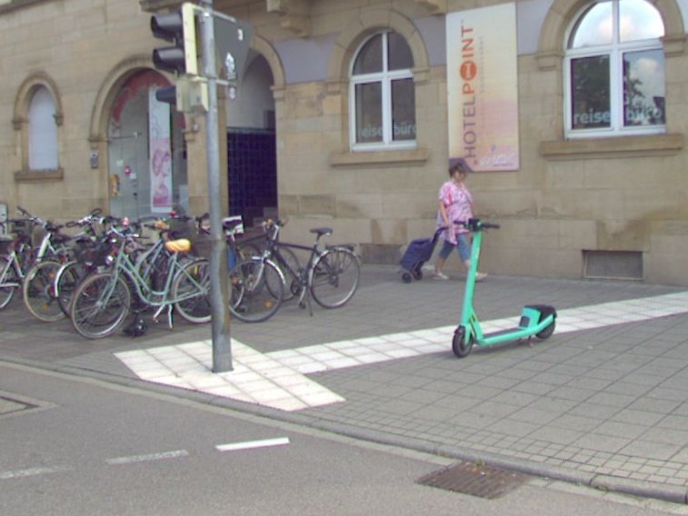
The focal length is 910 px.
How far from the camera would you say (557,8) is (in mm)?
11732

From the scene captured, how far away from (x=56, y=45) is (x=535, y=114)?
443 inches

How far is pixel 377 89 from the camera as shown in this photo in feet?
55.2

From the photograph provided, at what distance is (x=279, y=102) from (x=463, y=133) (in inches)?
140

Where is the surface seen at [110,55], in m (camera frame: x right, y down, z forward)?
(-4.62, -3.90, 17.60)

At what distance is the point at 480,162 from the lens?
12610 millimetres

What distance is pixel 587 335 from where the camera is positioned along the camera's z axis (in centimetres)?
862

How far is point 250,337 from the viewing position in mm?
9197

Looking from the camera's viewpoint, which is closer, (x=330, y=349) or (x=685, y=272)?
(x=330, y=349)

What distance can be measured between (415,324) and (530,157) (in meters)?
3.77

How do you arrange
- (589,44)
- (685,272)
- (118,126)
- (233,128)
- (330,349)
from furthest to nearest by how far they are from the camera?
(118,126), (233,128), (589,44), (685,272), (330,349)

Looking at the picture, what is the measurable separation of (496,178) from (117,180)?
29.0 ft

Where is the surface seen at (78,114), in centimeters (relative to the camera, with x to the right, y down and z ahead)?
(-548, -288, 1839)

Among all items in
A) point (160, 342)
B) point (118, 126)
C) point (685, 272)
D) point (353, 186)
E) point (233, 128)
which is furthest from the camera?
point (118, 126)

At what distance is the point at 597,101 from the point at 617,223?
6371 millimetres

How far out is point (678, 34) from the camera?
10.8m

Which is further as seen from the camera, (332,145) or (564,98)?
(332,145)

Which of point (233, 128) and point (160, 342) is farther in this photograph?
point (233, 128)

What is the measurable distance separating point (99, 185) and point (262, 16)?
5.40m

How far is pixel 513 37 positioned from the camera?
1215cm

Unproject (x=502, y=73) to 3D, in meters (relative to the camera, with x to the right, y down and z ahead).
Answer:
(2.14, -2.45, 12.28)

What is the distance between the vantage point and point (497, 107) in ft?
40.7

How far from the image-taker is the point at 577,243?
38.9ft
